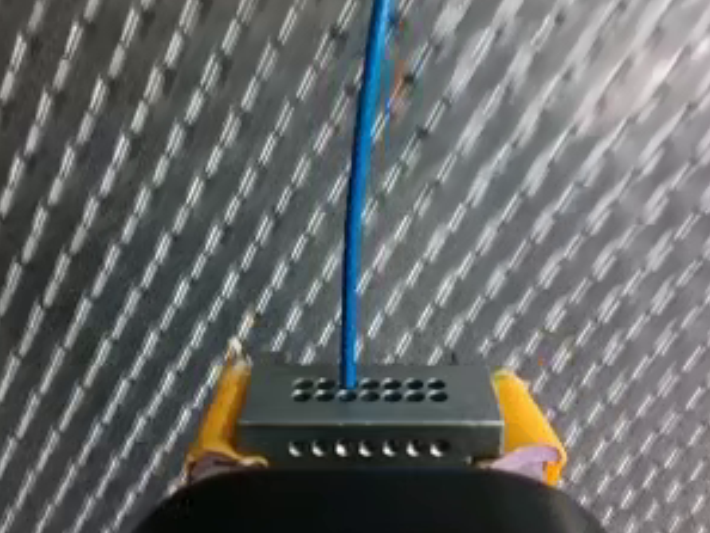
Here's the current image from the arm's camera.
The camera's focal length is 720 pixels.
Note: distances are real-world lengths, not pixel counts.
The segment joining the point at (x=594, y=68) and the point at (x=20, y=99) has a length of 20 centimeters.
The estimated distance from the point at (x=347, y=106) to the point at (x=223, y=139) is 5 centimeters.
The picture puts the point at (x=304, y=264) at a depth of 28 centimeters.
From the viewpoint of this photo, the point at (x=594, y=68) is 24 centimeters away.
From where the picture was taken, the point at (x=223, y=139) is about 26 centimeters away.
